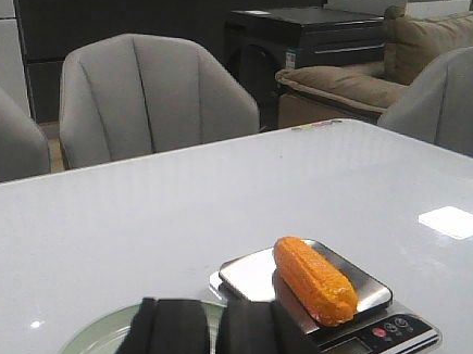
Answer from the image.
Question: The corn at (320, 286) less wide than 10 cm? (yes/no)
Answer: Yes.

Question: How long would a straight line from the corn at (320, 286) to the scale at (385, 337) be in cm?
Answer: 8.2

